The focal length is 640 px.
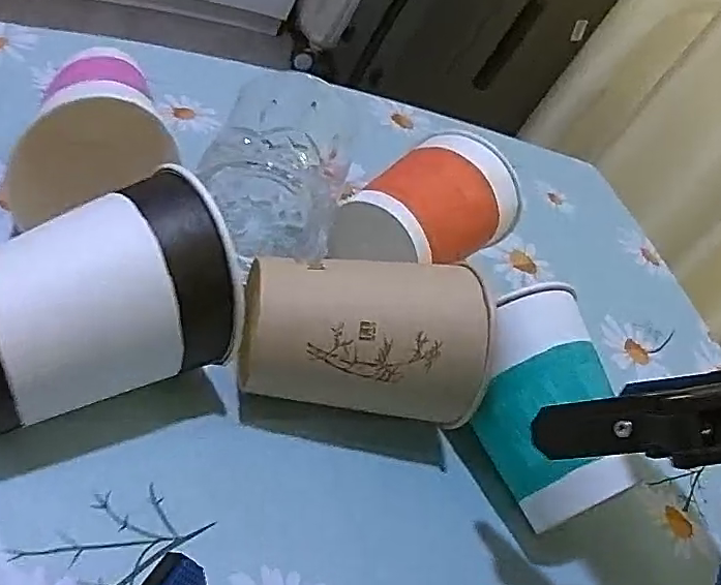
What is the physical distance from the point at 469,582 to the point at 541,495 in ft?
0.148

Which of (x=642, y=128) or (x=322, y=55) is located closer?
(x=642, y=128)

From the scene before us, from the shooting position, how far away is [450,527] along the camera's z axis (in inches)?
9.55

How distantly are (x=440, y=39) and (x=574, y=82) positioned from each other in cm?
30.4

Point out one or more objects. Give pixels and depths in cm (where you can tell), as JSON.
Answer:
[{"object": "clear glass tumbler", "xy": [277, 177]}, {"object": "pink-banded cup", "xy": [96, 130], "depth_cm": 22.7}, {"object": "orange-banded cup", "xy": [438, 203], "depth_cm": 30.3}, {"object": "plain brown paper cup", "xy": [365, 342], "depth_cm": 22.5}]

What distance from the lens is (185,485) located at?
0.689 feet

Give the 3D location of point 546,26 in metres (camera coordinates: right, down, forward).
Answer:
(0.341, -0.532, 1.142)

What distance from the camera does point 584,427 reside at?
0.189 metres

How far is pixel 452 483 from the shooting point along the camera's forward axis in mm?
260

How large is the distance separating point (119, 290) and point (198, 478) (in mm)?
73

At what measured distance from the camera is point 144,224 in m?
0.193

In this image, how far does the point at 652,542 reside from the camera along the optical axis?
282 mm

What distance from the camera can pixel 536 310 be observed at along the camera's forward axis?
0.832 ft

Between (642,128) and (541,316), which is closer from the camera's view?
(541,316)

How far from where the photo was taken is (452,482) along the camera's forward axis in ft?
0.854

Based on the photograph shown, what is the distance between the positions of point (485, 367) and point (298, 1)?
153.7cm

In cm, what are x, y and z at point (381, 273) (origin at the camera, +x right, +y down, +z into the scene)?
(0.8, -0.7, 24.0)

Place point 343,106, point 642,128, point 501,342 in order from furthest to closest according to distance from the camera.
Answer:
point 642,128 > point 343,106 > point 501,342
